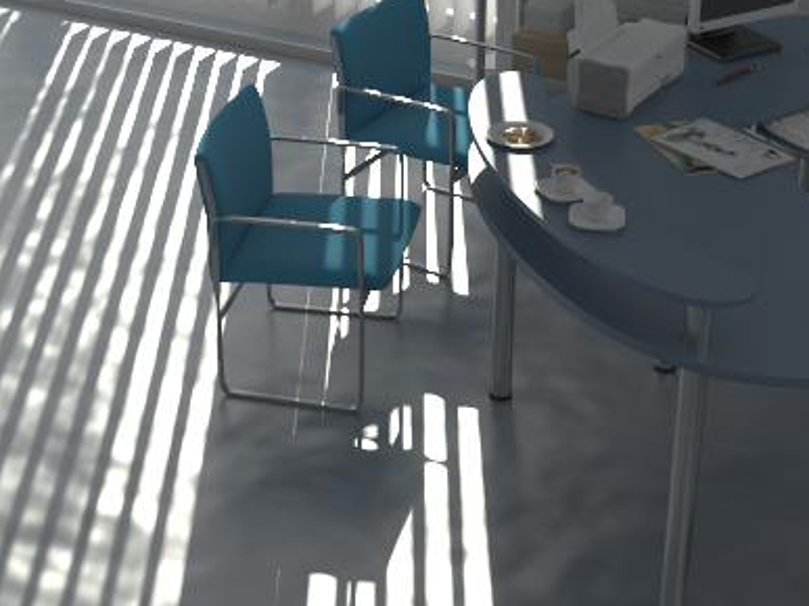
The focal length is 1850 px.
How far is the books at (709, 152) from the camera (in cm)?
460.9
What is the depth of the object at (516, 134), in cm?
432.8
